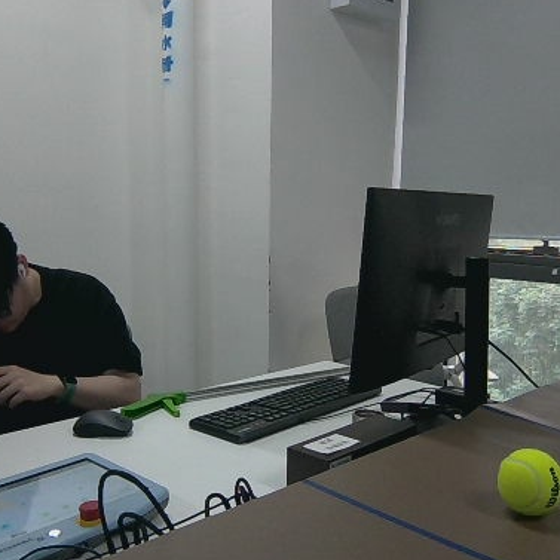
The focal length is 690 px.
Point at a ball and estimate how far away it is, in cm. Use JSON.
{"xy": [531, 480], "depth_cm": 70.5}
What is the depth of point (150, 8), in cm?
270.1
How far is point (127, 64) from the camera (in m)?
2.66
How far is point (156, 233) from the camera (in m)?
2.72
